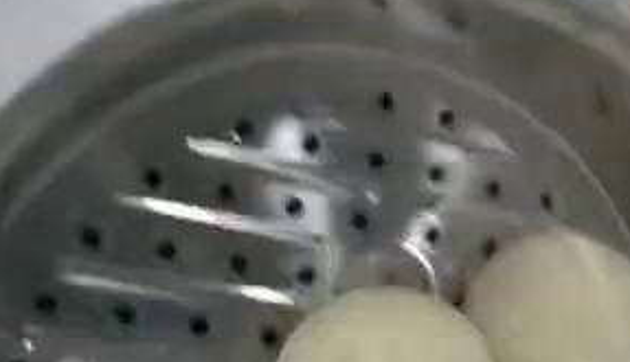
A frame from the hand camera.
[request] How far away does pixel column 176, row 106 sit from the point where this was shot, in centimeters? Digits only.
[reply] 24.2
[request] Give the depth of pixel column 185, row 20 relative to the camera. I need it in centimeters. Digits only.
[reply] 18.2
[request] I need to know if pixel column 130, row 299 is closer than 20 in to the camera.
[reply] Yes
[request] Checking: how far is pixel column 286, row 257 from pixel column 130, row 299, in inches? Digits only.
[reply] 2.1
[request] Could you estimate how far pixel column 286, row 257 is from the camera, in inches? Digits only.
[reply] 9.7
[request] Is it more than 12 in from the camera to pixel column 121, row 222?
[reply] No
